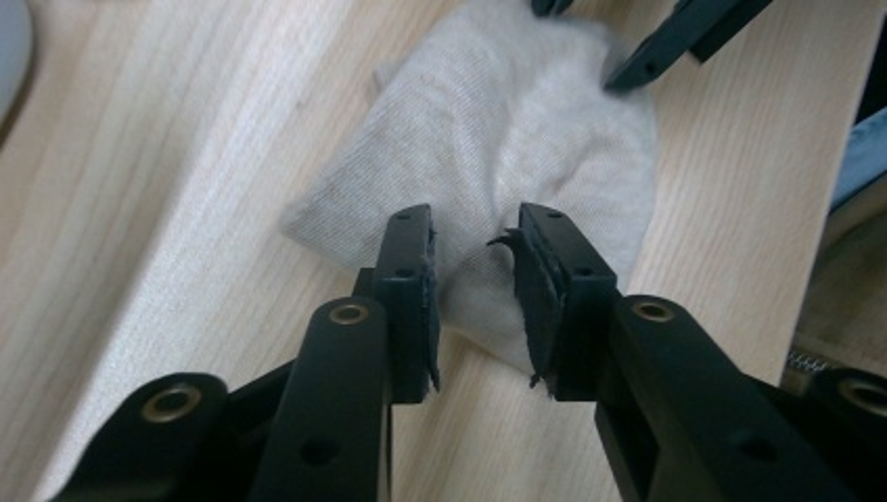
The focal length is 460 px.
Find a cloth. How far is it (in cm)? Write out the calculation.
Location: (494, 130)
Endpoints: (381, 93), (641, 244)
Size in the image = sqrt((641 - 381)**2 + (244 - 93)**2) = 301 px
Actual size ~ 7.0 cm
Distance = focal length * actual size / size in the image = 460 * 7.0 / 301 = 10.7 cm
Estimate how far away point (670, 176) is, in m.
0.137
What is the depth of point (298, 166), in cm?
12.5
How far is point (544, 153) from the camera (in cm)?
10.3
